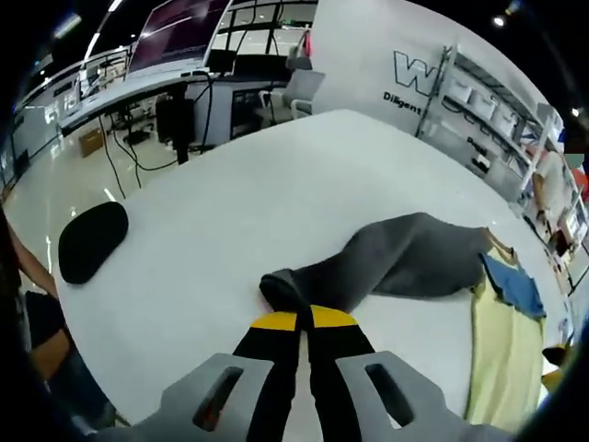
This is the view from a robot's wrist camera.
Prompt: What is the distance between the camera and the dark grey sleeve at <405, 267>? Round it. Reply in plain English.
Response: The range from the camera to the dark grey sleeve at <405, 267> is 16 cm.

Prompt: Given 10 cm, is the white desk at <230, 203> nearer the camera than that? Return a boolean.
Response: False

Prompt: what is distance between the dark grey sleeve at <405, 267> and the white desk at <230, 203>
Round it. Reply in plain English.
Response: The distance from the dark grey sleeve at <405, 267> to the white desk at <230, 203> is 19 cm.

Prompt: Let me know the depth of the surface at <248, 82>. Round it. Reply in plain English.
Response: Seen from the camera, the surface at <248, 82> lies at a depth of 158 cm.

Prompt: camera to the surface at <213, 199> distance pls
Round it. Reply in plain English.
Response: The surface at <213, 199> is at a depth of 20 cm.

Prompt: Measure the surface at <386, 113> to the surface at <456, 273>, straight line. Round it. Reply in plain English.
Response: The surface at <386, 113> and the surface at <456, 273> sit about 259 cm from each other.

